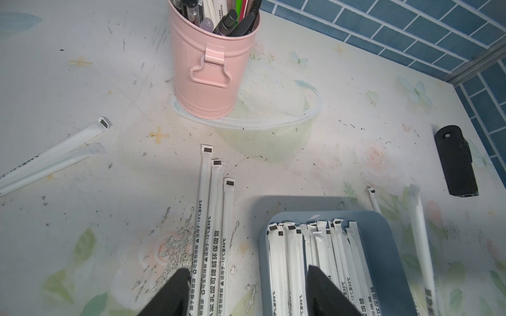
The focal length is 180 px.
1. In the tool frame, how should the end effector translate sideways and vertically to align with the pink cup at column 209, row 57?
3.5 cm to the left, 10.1 cm up
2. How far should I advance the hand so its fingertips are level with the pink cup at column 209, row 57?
~13.2 cm
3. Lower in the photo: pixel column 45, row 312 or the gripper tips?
pixel column 45, row 312
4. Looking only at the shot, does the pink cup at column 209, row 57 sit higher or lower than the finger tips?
higher
